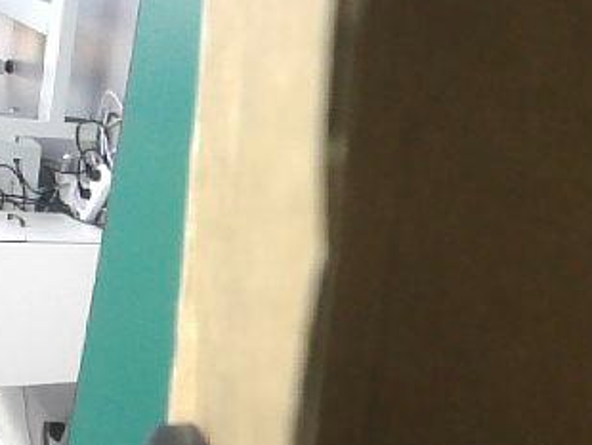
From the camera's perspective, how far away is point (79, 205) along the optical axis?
2.619m

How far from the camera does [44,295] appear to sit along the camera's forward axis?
2.453 m

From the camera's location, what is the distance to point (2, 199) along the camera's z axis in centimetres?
274.2

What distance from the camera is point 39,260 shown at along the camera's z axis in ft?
7.959

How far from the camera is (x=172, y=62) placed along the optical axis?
18.33 inches

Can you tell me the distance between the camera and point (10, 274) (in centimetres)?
240.0
